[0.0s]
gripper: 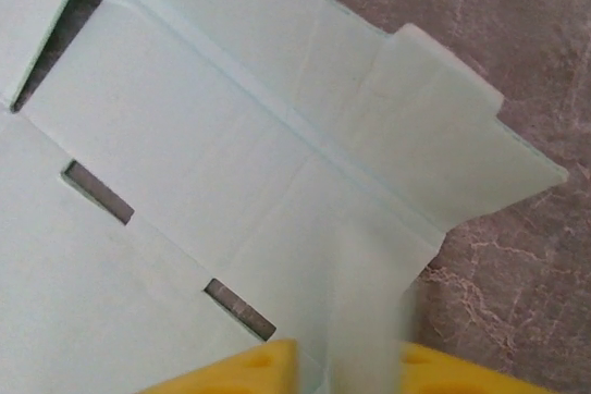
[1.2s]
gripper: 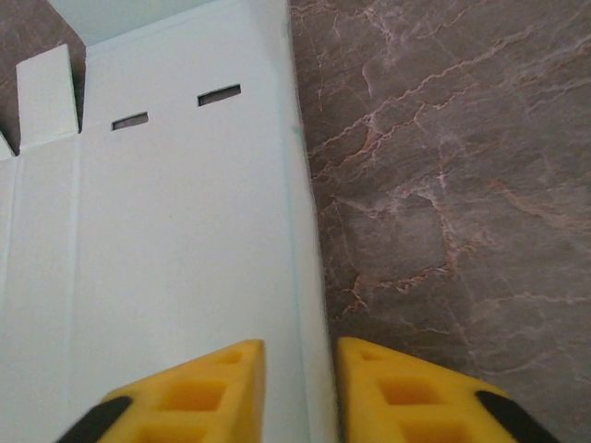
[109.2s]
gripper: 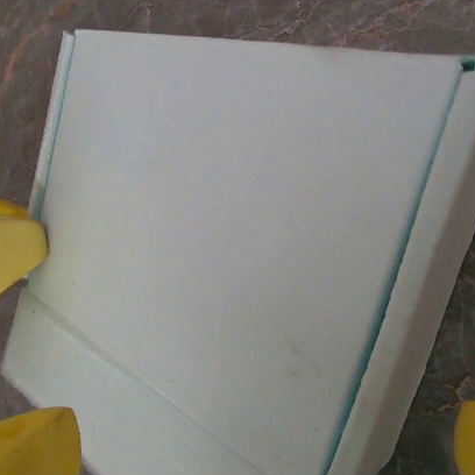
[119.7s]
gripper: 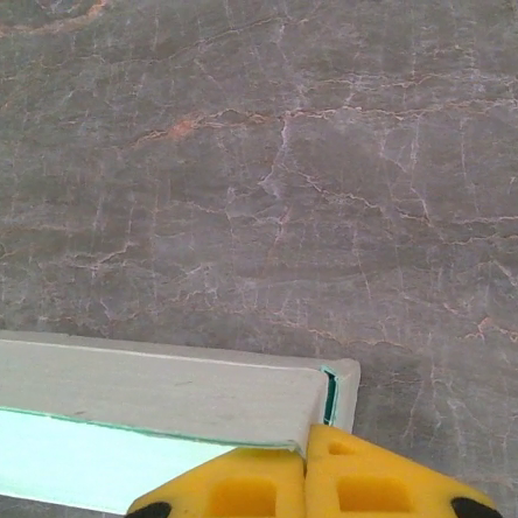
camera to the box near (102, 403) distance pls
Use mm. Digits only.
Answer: 90
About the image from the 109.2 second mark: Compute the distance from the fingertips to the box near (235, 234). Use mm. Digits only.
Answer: 49
